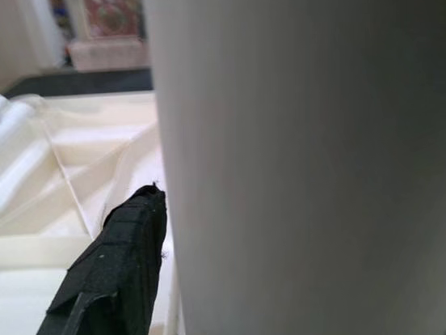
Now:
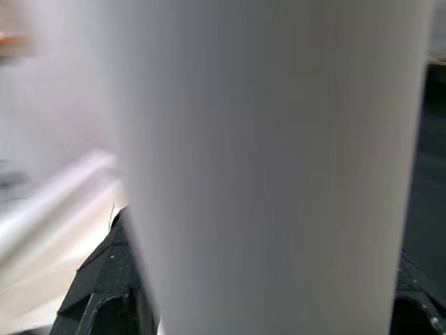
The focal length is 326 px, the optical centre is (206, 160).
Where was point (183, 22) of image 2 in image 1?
out of view
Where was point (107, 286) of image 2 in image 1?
on the gripper
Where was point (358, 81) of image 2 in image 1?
out of view
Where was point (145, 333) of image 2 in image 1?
on the gripper
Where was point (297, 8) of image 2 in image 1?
out of view
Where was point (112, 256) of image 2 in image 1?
on the gripper
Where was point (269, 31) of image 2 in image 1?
out of view
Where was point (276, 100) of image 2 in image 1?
out of view
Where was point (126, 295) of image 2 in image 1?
on the gripper
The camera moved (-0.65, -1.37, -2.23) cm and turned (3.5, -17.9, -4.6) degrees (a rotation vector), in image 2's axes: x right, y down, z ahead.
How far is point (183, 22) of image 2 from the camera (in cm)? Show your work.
Match in image 1: out of view, so can't triangulate
Depth by eye ≈ 4.5 cm
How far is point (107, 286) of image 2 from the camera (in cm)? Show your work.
Match in image 1: it moves with the camera, so can't triangulate
Depth by eye ≈ 6.3 cm
